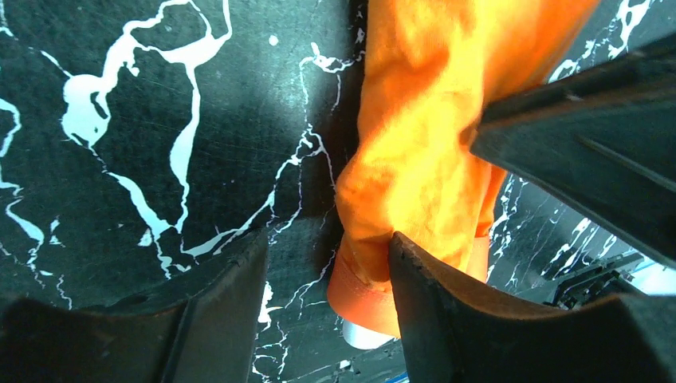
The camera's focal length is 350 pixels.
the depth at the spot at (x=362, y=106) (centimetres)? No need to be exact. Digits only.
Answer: 12
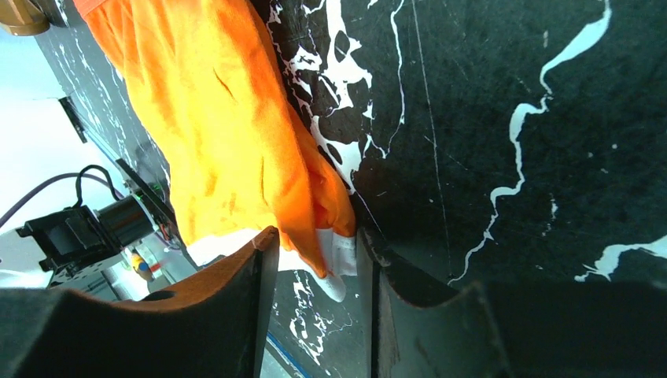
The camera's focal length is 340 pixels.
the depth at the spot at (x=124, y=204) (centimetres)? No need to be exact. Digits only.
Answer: 46
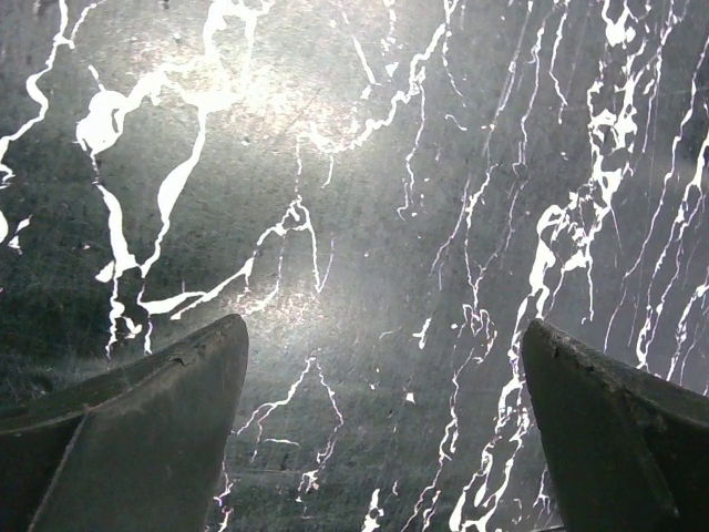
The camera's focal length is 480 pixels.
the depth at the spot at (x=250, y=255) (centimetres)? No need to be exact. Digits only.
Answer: 19
